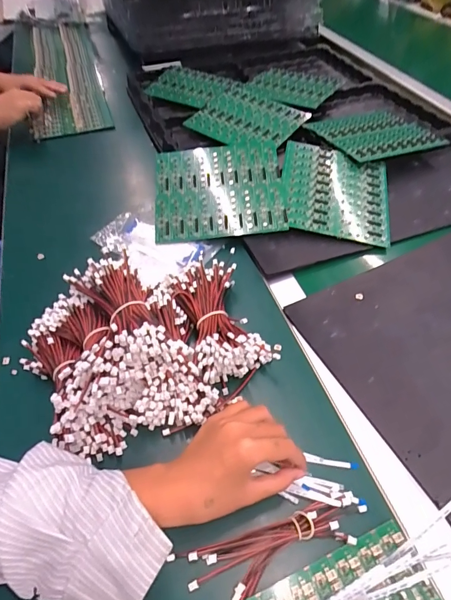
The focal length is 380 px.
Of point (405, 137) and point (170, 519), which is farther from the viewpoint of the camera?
point (405, 137)

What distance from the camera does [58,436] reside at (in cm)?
37.5

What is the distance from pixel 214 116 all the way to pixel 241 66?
9.97 inches

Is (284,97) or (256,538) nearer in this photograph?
(256,538)

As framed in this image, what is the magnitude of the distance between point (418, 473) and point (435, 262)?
296 mm

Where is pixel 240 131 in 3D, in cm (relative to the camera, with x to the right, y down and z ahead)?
(2.9, -32.7, 72.9)

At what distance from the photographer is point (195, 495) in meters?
0.29

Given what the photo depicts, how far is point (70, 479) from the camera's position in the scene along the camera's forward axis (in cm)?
31.4

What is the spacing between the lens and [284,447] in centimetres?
30.9

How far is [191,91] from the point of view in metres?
0.85

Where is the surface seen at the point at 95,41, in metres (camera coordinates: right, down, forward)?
(-0.380, -0.760, 1.102)

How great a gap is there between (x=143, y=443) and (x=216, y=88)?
0.80 m

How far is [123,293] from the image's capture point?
40.8cm

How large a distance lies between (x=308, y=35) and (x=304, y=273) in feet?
2.98

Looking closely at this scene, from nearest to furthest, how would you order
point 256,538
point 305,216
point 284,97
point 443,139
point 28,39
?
1. point 256,538
2. point 305,216
3. point 443,139
4. point 284,97
5. point 28,39

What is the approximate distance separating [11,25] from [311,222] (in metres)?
1.24

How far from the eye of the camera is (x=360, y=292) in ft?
1.62

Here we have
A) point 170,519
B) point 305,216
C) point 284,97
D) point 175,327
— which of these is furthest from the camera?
point 284,97

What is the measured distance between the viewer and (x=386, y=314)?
47.3cm

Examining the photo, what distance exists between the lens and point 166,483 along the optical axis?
1.006 feet

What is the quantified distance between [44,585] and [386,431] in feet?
1.08

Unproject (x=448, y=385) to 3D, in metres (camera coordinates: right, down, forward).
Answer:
(0.242, 0.093, 0.409)

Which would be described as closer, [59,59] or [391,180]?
[391,180]
